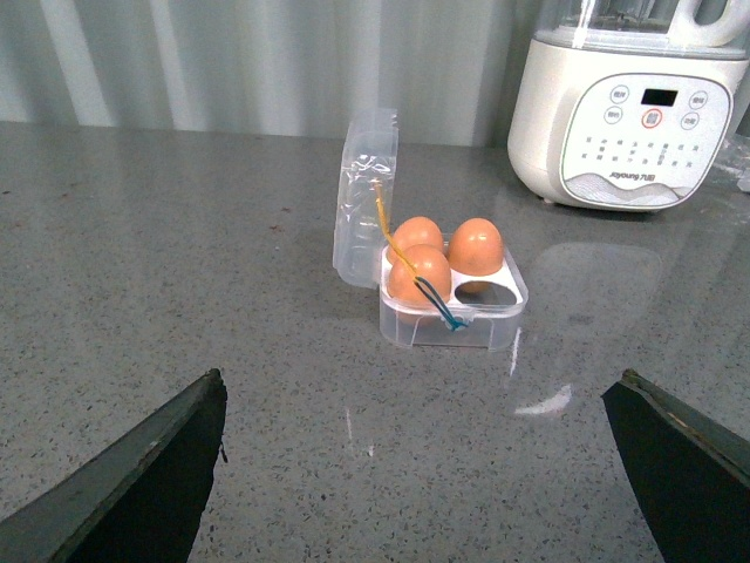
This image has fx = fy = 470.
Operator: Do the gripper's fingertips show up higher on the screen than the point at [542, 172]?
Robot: no
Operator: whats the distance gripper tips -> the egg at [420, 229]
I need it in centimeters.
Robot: approximately 24.9 centimeters
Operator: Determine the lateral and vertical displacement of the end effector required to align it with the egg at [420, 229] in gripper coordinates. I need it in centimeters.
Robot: right 2.5 centimeters; down 6.4 centimeters
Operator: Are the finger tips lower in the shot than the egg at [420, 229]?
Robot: yes
